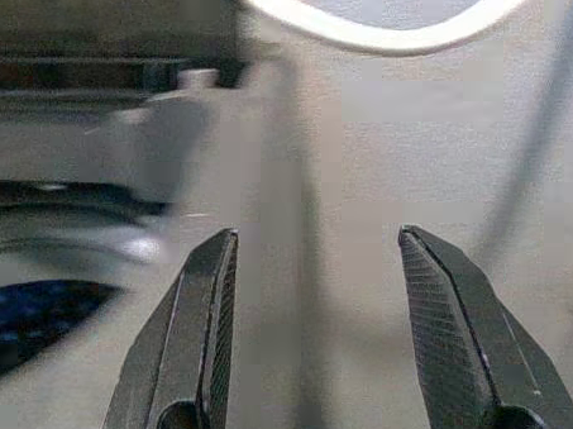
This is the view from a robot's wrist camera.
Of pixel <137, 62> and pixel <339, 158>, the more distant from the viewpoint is pixel <339, 158>.
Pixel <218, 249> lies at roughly 98 millimeters from the camera.
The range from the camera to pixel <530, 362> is 76 millimeters.
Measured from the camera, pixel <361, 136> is 486 millimeters away.
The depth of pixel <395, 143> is 497 millimeters.
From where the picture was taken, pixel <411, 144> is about 501 millimeters away.
